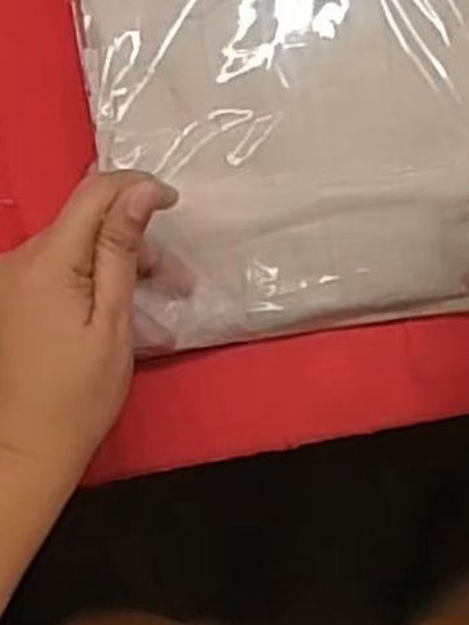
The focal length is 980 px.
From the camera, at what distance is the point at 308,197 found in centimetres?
47.7

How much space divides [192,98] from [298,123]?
0.053 meters

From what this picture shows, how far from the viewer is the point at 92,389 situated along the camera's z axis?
41.1cm

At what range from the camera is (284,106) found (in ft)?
1.542

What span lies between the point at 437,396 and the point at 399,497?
827 millimetres

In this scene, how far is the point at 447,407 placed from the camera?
50.0 cm

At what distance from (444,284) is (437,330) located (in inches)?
0.97

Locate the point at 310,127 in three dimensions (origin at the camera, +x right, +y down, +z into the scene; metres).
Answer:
(0.037, -0.089, 0.471)

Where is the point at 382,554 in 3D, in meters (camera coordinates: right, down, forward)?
(0.196, 0.320, 1.280)

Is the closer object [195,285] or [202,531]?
[195,285]

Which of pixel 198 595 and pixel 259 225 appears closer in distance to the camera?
pixel 259 225

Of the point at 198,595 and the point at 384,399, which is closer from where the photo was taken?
the point at 384,399

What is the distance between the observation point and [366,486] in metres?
1.296

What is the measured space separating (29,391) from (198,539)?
0.890 meters

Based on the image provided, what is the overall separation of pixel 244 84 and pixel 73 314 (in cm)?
14.5

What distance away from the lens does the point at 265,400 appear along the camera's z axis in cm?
50.8

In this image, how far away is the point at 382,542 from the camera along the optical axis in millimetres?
1283

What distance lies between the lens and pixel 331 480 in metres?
1.297

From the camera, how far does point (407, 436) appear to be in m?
1.305

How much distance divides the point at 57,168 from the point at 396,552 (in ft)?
3.017

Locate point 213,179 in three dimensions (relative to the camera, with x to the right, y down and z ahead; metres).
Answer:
(-0.010, -0.065, 0.480)
